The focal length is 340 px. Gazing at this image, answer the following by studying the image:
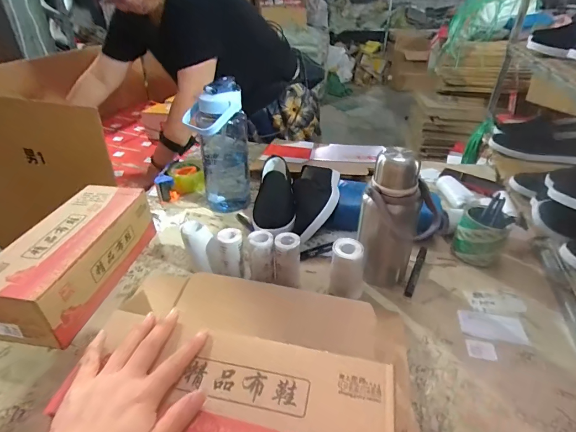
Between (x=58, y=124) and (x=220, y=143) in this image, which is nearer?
(x=58, y=124)

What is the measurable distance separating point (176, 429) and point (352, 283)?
0.371 m

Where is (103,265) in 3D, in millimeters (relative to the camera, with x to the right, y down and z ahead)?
(-315, 86, 588)

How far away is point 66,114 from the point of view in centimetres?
62.4

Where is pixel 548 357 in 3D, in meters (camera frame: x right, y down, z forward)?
(0.389, 0.211, 0.514)

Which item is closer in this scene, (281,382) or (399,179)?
(281,382)

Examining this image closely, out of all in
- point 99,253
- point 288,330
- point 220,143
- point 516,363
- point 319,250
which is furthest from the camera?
point 220,143

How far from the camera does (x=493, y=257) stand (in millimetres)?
682

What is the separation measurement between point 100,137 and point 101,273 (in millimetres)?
349

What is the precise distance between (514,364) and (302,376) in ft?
1.243

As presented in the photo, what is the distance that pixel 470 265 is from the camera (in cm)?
68.2

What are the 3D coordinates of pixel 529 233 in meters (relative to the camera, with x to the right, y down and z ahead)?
(0.542, 0.039, 0.773)

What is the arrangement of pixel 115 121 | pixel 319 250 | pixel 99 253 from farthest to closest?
pixel 115 121, pixel 319 250, pixel 99 253

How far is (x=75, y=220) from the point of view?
0.612 metres

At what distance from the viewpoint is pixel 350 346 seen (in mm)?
462

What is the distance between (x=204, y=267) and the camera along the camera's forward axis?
630 mm

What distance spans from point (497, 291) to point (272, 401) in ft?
1.678

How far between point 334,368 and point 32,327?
1.476 ft

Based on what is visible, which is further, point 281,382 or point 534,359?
point 534,359

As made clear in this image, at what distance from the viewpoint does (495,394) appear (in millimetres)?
474

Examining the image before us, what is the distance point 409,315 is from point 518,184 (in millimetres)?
563

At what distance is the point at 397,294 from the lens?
608mm

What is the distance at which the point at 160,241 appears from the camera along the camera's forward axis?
75.4 cm
